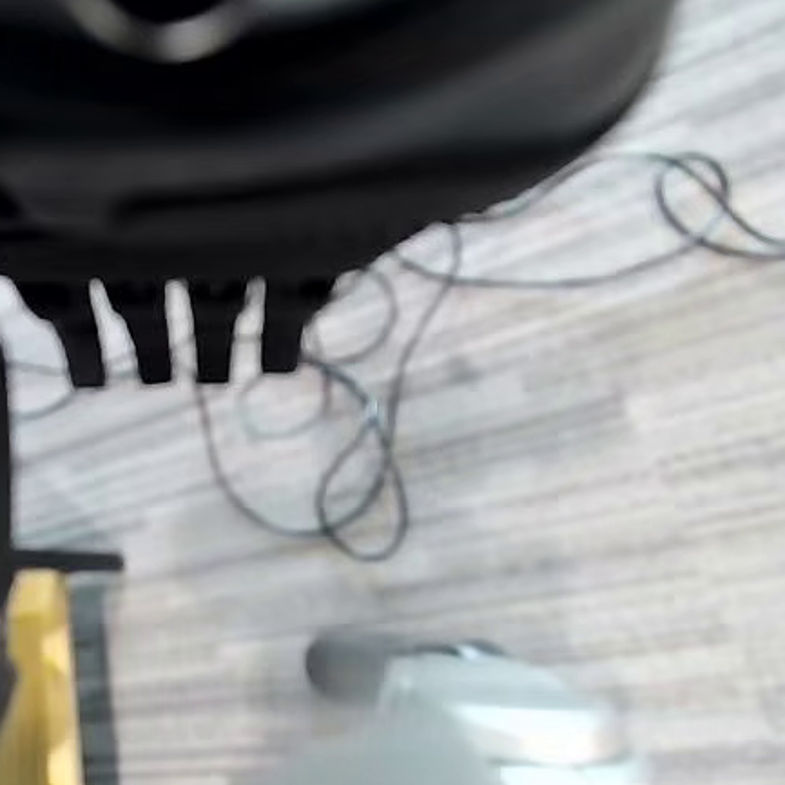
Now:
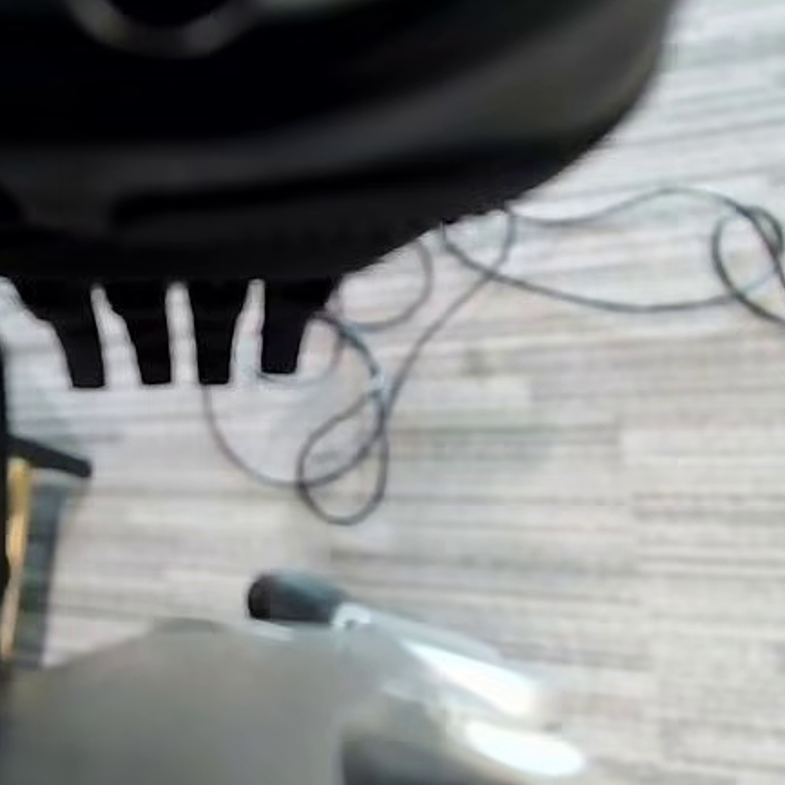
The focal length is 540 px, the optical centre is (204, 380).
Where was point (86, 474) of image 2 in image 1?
[119, 567]
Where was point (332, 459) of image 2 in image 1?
[350, 496]
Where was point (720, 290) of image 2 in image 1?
[679, 240]
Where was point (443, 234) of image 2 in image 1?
[397, 255]
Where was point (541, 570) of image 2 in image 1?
[587, 561]
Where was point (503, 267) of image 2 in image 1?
[460, 271]
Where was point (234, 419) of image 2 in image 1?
[246, 479]
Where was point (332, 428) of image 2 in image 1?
[341, 466]
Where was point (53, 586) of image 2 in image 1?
[112, 689]
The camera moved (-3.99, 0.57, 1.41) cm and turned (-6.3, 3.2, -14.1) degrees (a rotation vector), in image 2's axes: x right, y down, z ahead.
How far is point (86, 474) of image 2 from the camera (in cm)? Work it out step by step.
Match in image 1: (119, 567)
Lens distortion: small
Without the rotation = (119, 567) rotated by (6.3, -3.2, 14.1) degrees = (56, 476)
Parallax in x = 56 - 86 = -30 px
Pixels from centre = 56 - 204 = -148 px
Depth = (focal length * move right - pixels from centre * move ahead) / parallax = (540 * (-3.99) - (-148) * 1.41) / (-30) = (-2154.6 - (-208.68)) / (-30) = -1945.92 / (-30) = 64.9 cm
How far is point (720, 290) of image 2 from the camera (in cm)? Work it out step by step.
Match in image 1: (679, 240)
Lens distortion: too large to triangulate
Depth ~ 47.9 cm
